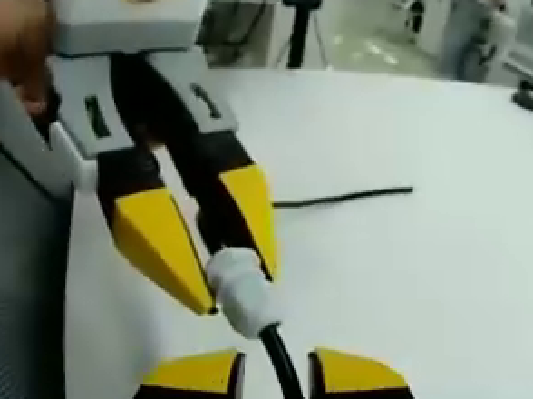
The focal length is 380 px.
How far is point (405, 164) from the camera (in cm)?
46.1
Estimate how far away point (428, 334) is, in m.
0.254
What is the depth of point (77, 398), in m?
0.181
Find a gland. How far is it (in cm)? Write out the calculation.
Location: (236, 287)
Opposite edges: (216, 306), (268, 278)
Apparent size = sqrt((268 - 216)**2 + (306 - 278)**2) = 59 px
Real size ~ 2.0 cm
Distance from the camera = focal length * real size / apparent size = 380 * 2.0 / 59 = 12.9 cm
